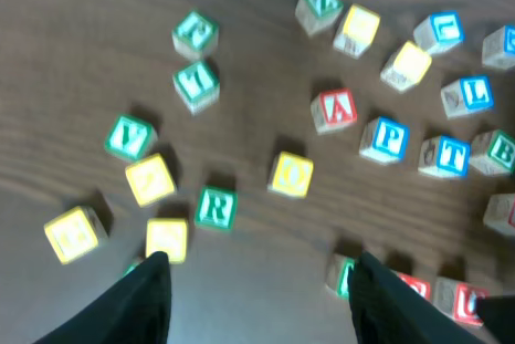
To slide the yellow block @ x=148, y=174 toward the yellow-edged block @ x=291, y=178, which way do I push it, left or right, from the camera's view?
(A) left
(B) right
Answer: (B) right
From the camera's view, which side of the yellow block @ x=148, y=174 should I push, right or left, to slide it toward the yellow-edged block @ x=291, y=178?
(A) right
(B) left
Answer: (B) left
